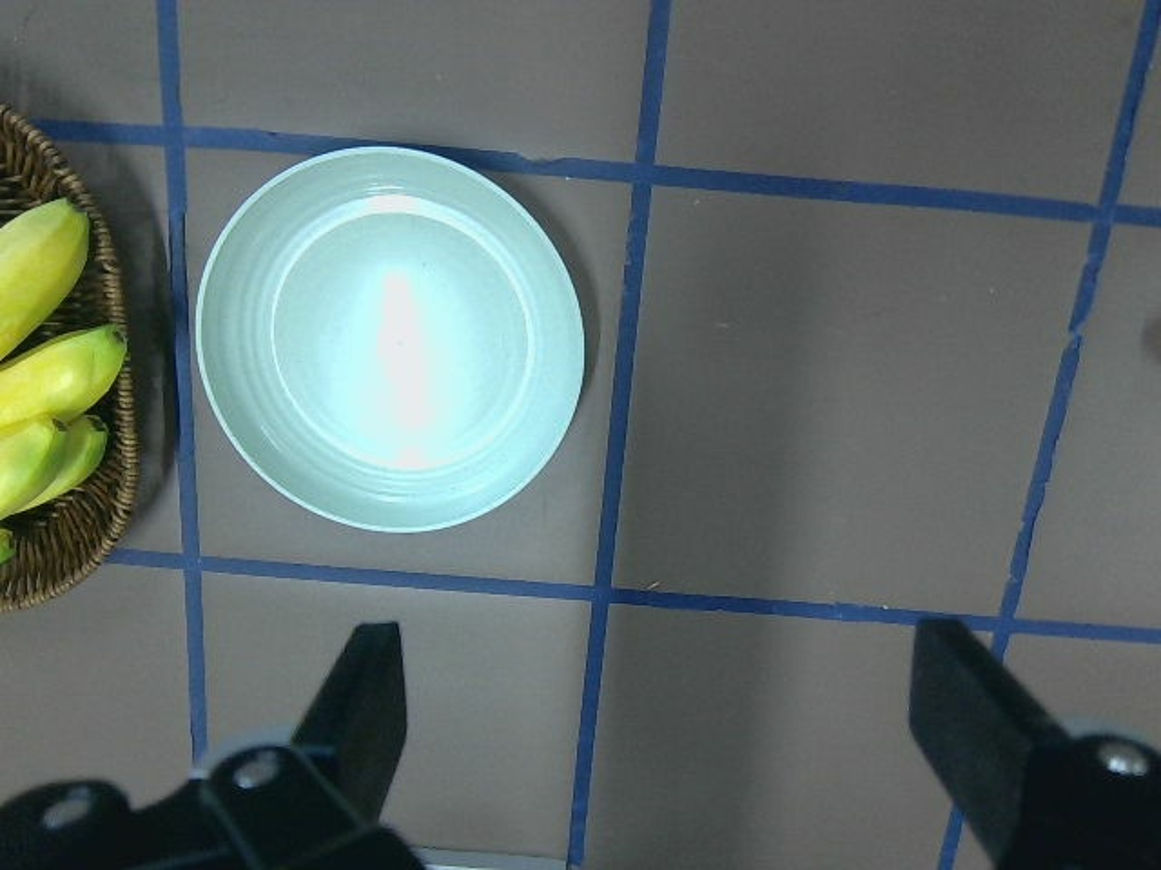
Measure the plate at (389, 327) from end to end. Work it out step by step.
Real size ≈ 19.6 cm
Edge pixels: (196, 338), (583, 338)
Size in the image = 583 − 196 = 387 px
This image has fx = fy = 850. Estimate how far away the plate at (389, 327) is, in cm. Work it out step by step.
Depth = focal length × real size / size in the image = 850 × 19.6 / 387 = 43.0 cm
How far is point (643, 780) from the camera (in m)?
0.529
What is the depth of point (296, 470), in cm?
45.3
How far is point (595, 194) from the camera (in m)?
0.432
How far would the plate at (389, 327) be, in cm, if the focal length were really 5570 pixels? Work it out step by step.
Depth = focal length × real size / size in the image = 5570 × 19.6 / 387 = 282.1 cm
